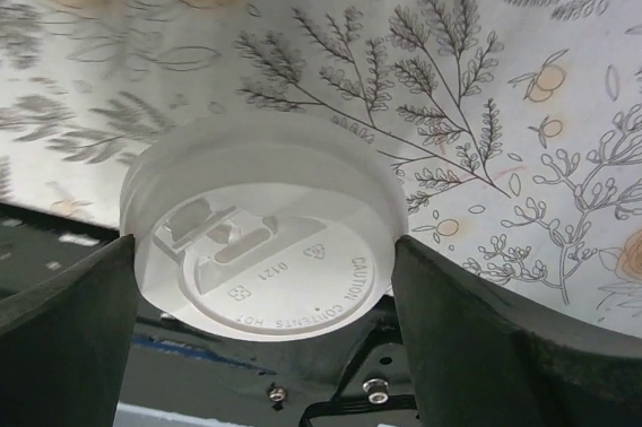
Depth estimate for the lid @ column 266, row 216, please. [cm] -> It's about 13.1cm away.
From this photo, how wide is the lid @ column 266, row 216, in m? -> That'd be about 0.083m.
